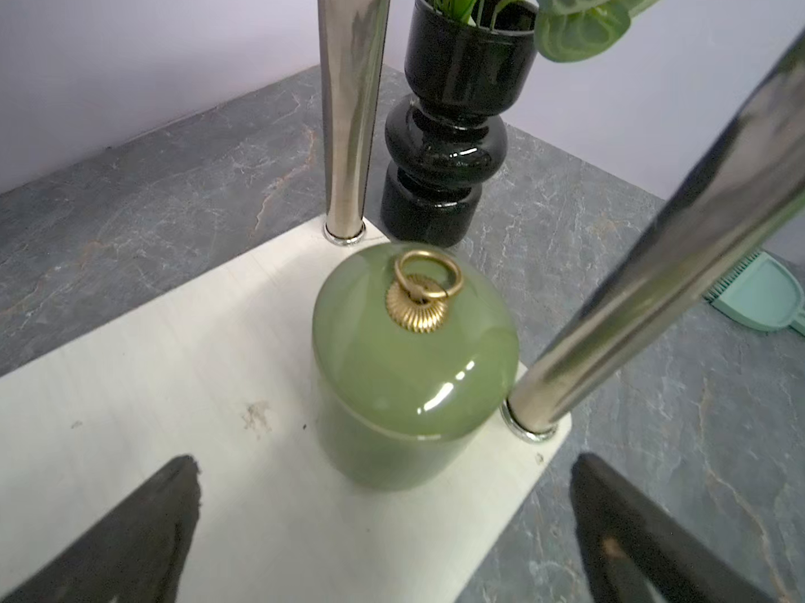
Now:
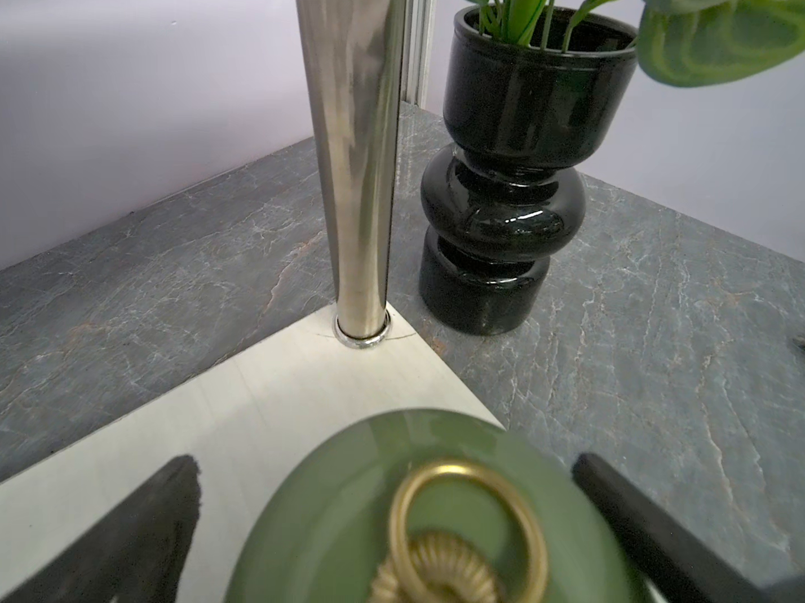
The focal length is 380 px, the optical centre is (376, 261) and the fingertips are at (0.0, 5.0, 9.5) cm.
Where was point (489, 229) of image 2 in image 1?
[437, 161]
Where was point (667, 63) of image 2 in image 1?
[549, 45]
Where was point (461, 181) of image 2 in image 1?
[417, 123]
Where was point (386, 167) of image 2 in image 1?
[370, 107]
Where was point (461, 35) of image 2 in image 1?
[420, 9]
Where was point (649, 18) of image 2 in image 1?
[542, 14]
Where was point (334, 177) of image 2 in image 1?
[333, 110]
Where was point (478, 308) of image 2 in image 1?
[429, 228]
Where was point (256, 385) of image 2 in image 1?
[270, 269]
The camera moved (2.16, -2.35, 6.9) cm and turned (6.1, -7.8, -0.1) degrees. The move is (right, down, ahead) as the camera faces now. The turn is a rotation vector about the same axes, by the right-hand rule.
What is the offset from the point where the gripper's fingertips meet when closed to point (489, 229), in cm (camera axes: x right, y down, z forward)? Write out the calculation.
Match in image 1: (437, 161)
Lens distortion: small, but non-square pixels can throw off triangulation
Depth ≈ 22.6 cm
Right of the camera = (x - centre x) · depth / focal length = (489 - 376) · 22.6 / 380 = 6.7 cm
Down from the camera = (y - centre y) · depth / focal length = (229 - 261) · 22.6 / 380 = -1.9 cm
Offset = (right, down, depth) - fingertips = (6.7, -1.9, 22.6) - (0.0, 5.0, 9.5) = (6.7, -6.9, 13.1) cm
Would closing now pinch that exact spot? no
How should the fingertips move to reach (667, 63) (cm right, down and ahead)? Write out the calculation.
Match in image 1: (549, 45)
Lens distortion: small
Without the rotation = (549, 45) rotated by (-6.1, 7.8, 0.1) degrees = (605, 83)
Parallax in x = 605 - 667 = -62 px
Pixels from centre = 605 - 376 = 229 px
Depth = (focal length · move right - pixels from centre · move ahead) / parallax = (380 · 2.16 - 229 · 6.9) / (-62) = (820.8 - 1580.1) / (-62) = -759.3 / (-62) = 12.2 cm
Right of the camera ≈ 9.3 cm
Down from the camera ≈ -6.0 cm
Offset = (right, down, depth) - fingertips = (9.3, -6.0, 12.2) - (0.0, 5.0, 9.5) = (9.3, -11.0, 2.7) cm
Would closing now pinch that exact spot? no
